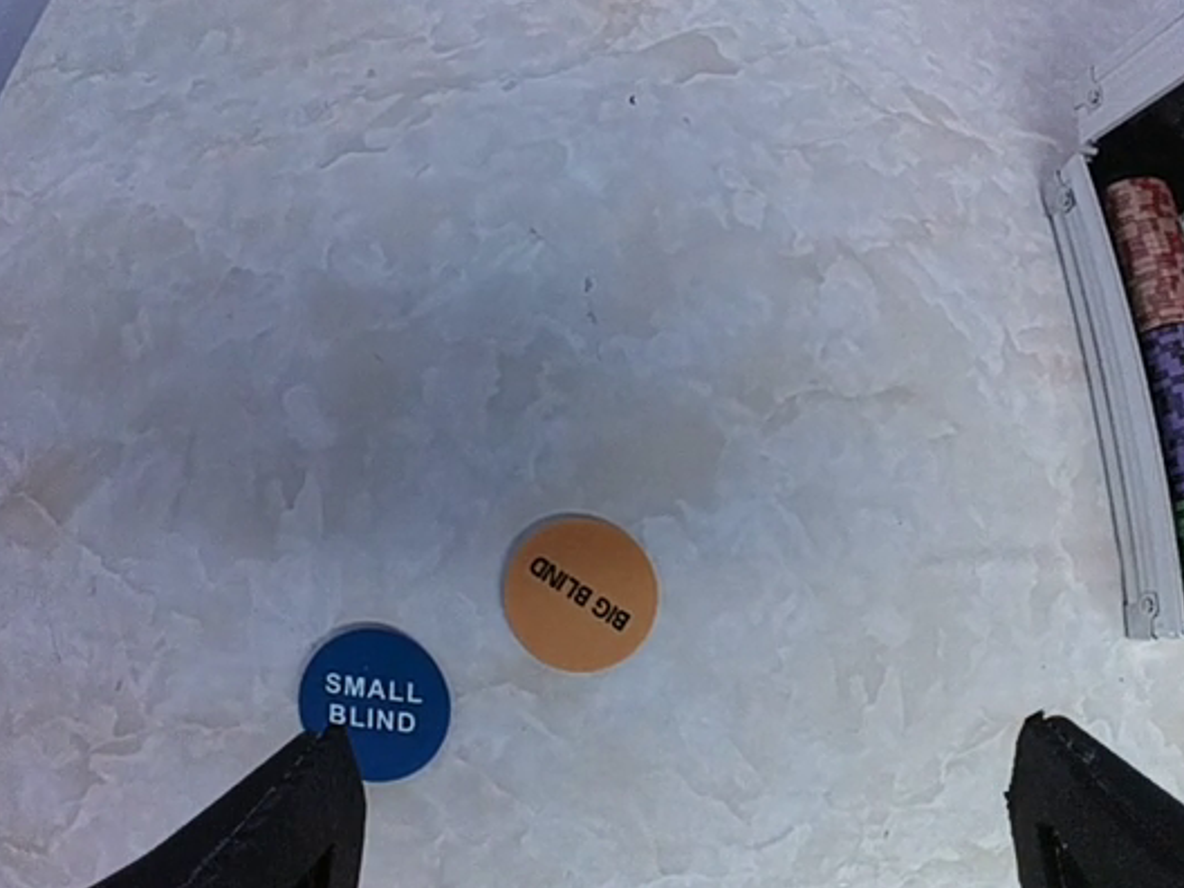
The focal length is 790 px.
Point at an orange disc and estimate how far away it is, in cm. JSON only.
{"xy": [584, 593], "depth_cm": 24.3}
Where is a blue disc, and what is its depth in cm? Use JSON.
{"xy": [368, 682], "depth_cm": 22.1}
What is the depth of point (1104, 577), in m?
0.28
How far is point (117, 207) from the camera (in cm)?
25.7
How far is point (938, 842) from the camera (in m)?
0.23
